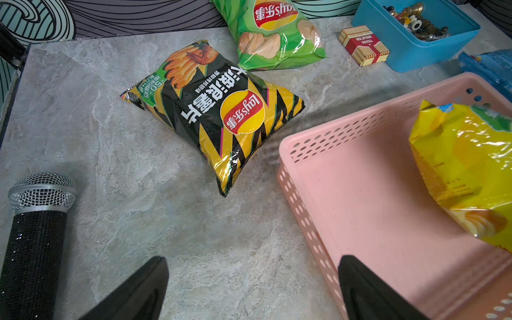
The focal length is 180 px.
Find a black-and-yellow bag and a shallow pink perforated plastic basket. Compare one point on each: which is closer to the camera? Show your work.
Black-and-yellow bag: pixel (223, 109), depth ≈ 22.6 cm
Shallow pink perforated plastic basket: pixel (367, 211), depth ≈ 25.2 cm
Depths: 22.6 < 25.2
Closer: black-and-yellow bag
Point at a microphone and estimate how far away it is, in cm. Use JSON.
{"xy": [43, 194], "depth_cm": 18.3}
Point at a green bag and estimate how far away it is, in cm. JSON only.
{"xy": [276, 36], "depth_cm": 29.4}
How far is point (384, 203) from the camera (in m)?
0.26
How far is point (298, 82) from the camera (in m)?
0.35
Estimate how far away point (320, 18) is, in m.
0.47
